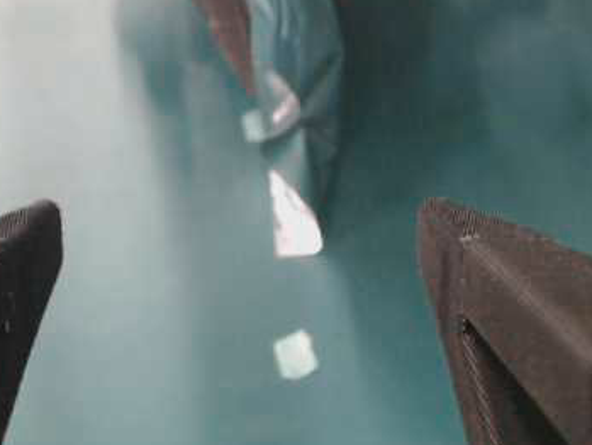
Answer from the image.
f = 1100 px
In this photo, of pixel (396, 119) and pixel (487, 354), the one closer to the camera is pixel (487, 354).
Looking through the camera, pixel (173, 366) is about 37.0 centimeters away.
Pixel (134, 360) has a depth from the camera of 37.2 centimeters.
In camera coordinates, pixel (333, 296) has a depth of 37.6 centimeters.
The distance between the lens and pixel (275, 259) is 38.3 centimeters.
